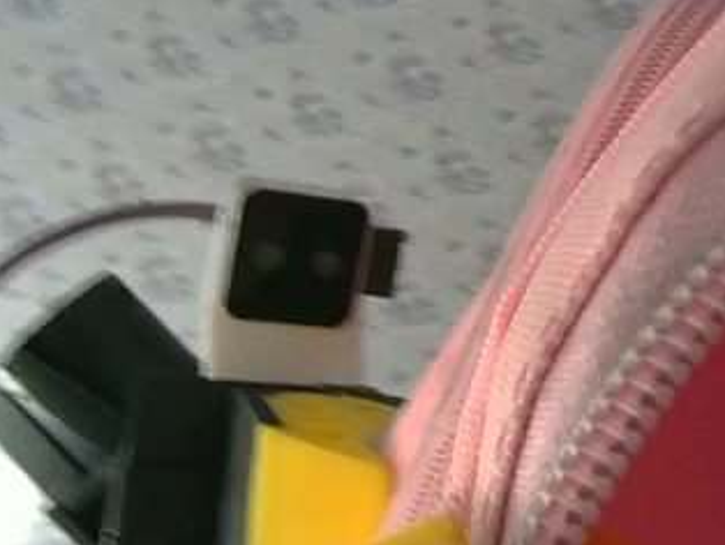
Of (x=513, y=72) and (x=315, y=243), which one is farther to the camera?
(x=513, y=72)

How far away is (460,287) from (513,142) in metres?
0.128

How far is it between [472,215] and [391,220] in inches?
2.63

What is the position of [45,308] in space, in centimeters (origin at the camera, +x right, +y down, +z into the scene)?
(-26.1, 2.8, 78.7)

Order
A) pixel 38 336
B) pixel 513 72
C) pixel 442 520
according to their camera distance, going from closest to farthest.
pixel 442 520 < pixel 38 336 < pixel 513 72

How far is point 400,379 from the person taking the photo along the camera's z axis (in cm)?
75.1

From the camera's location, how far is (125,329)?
34.5cm

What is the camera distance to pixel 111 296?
0.349 meters

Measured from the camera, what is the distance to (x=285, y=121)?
75.7 centimetres

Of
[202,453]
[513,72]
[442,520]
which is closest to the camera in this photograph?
[442,520]

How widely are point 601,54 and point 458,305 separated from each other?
24.1 centimetres

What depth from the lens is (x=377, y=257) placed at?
0.957 ft

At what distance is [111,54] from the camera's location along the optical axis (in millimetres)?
773

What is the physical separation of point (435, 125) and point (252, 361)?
493 millimetres

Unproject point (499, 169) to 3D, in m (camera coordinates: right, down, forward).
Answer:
(0.114, -0.085, 0.737)

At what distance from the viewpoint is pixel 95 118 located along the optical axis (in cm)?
77.6

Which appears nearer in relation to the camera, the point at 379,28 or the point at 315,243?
the point at 315,243

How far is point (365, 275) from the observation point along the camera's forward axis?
0.948 feet

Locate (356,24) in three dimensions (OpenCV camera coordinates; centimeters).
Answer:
(-0.5, -20.7, 74.8)

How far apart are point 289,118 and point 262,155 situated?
1.51 inches

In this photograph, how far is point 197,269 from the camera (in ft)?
2.524

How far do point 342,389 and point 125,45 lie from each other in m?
0.577

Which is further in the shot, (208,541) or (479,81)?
(479,81)
